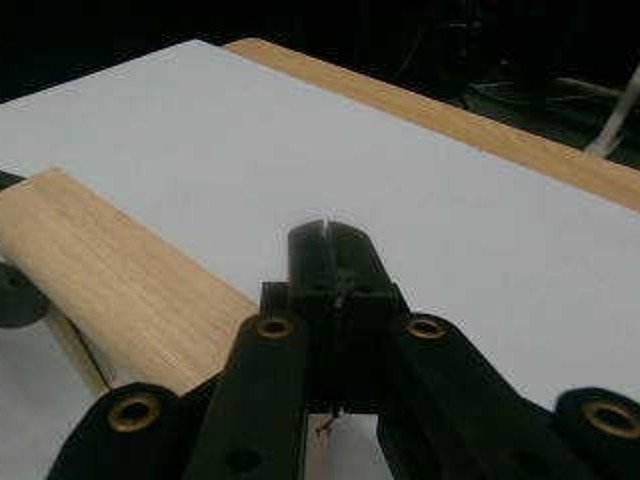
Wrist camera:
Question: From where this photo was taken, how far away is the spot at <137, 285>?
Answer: 96 millimetres

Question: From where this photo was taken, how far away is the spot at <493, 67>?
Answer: 1952 millimetres

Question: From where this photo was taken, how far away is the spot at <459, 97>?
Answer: 1766 millimetres

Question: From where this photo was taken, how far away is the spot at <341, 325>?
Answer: 80 millimetres

